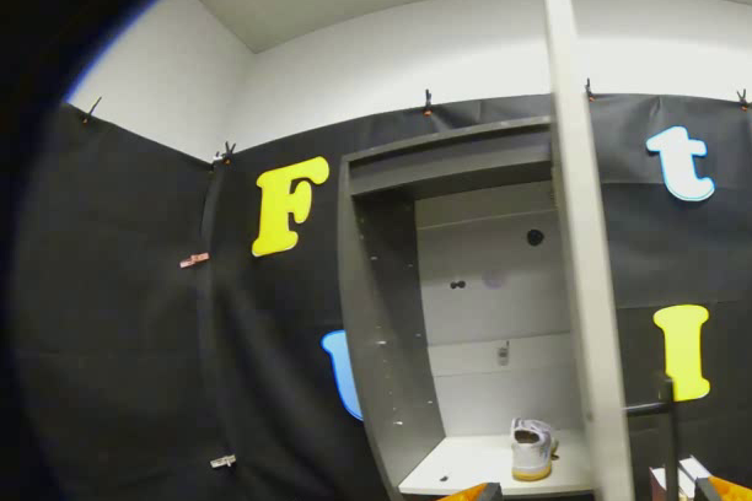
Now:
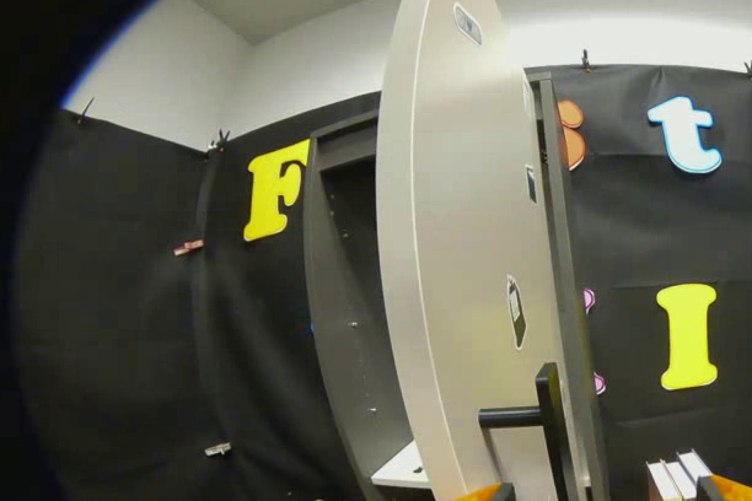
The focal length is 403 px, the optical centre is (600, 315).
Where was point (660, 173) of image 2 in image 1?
[657, 201]
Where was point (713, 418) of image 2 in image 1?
[707, 428]
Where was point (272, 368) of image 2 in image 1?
[281, 383]
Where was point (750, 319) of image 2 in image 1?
[739, 336]
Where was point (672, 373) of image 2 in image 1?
[668, 388]
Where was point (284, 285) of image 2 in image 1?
[294, 302]
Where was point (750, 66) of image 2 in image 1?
[742, 95]
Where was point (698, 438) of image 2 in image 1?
[694, 447]
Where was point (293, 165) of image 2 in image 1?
[303, 182]
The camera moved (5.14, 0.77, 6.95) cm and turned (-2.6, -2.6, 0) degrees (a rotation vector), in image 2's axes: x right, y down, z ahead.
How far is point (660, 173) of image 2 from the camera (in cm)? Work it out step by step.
In image 1: (657, 201)
Lens distortion: too large to triangulate
Depth: about 98.7 cm
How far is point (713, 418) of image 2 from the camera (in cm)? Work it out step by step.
In image 1: (707, 428)
Lens distortion: too large to triangulate
Depth: about 106.3 cm
